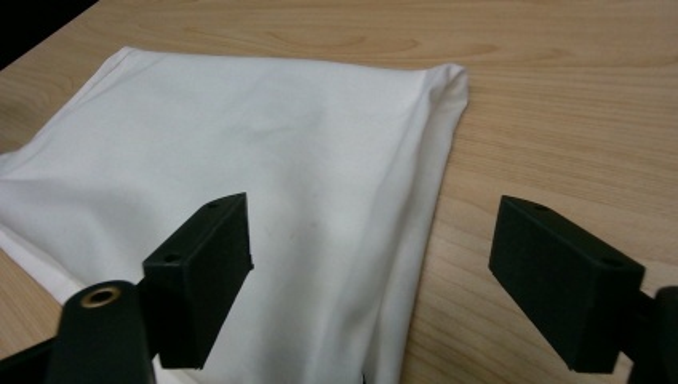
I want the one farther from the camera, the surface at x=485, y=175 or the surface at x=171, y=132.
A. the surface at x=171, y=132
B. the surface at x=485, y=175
A
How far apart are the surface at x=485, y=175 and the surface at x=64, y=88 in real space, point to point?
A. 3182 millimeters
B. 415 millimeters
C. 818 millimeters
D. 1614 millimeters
B
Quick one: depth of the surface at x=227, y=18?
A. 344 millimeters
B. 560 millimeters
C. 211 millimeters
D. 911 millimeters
A
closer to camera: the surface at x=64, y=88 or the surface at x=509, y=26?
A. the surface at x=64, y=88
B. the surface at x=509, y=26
B
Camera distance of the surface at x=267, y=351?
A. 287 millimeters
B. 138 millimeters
B
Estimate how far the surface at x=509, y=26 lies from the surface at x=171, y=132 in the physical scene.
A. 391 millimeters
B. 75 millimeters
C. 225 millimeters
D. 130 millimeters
C
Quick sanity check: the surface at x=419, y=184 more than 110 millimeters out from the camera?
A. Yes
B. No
A
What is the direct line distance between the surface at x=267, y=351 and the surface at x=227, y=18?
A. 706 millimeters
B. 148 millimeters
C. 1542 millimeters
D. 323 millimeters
D
